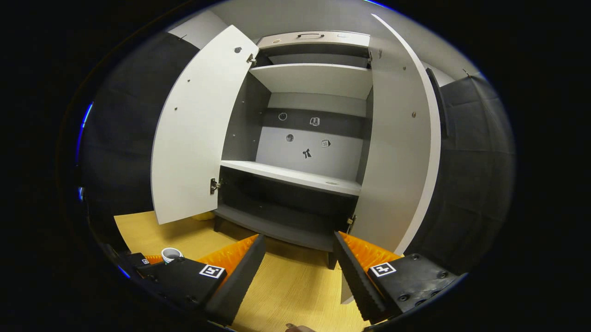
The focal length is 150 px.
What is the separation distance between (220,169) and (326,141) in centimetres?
46.4

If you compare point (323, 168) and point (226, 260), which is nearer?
point (226, 260)

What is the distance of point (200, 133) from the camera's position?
14.63 inches

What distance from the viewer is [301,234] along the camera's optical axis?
0.503m

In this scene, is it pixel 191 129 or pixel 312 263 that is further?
pixel 312 263

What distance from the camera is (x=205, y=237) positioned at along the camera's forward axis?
1.678 feet

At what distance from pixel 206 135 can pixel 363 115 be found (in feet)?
2.088

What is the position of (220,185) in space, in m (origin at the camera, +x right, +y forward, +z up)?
(-0.296, 0.522, -0.071)

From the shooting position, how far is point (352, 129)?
59.8 cm

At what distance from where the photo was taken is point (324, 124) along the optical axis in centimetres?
63.1

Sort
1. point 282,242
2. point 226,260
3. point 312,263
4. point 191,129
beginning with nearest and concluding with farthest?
1. point 226,260
2. point 191,129
3. point 312,263
4. point 282,242

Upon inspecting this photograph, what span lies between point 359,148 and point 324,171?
0.649ft

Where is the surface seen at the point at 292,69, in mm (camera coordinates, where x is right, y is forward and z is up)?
(-13, 441, 434)

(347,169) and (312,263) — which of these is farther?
(347,169)

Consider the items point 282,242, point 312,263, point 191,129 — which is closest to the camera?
point 191,129

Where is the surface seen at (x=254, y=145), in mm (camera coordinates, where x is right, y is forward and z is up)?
(-206, 695, 133)

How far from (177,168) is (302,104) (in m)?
0.609

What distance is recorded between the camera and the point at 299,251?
52.0 centimetres

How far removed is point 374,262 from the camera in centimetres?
7.5

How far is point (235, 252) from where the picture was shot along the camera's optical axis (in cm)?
10.0

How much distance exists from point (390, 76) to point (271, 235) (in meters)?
0.621

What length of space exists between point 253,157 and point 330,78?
1.796 ft

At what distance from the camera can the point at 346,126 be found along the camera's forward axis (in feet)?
1.980
